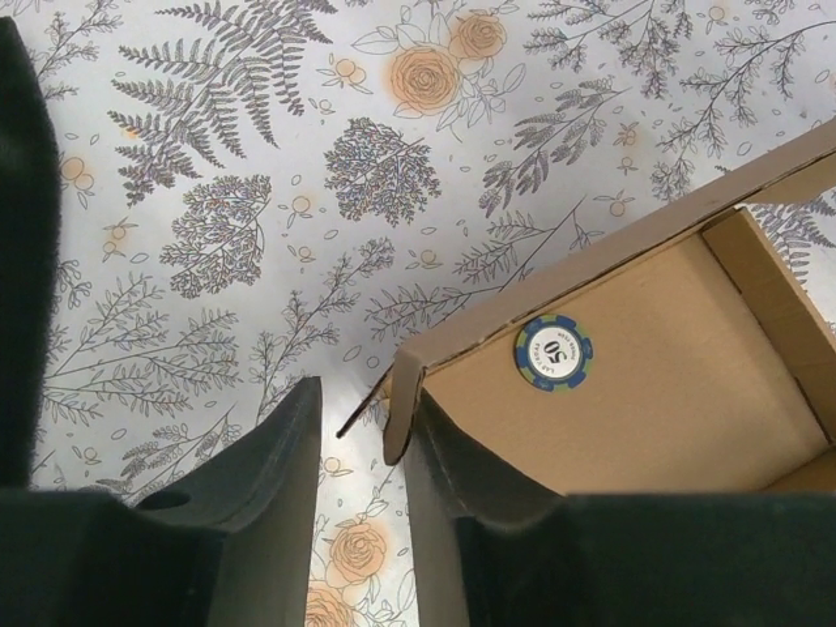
To reach the box seen at (709, 399) from the image centre, should the gripper move towards or away from the image's left edge?
A: towards
B: away from
B: away from

Dragging the box seen at (709, 399) to the right in the image: toward the centre or away from the centre?
A: away from the centre
B: toward the centre
A: away from the centre

